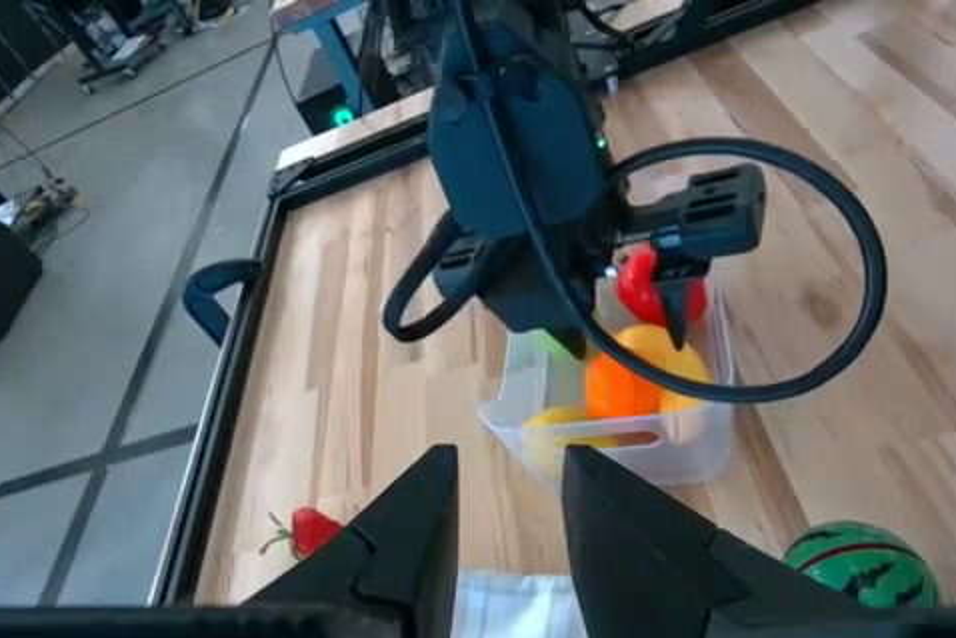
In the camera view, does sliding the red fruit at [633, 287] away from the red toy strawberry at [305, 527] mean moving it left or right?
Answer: right
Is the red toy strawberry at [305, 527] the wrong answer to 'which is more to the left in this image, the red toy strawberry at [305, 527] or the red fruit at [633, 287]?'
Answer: no
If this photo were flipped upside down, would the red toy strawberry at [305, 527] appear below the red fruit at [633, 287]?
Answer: no
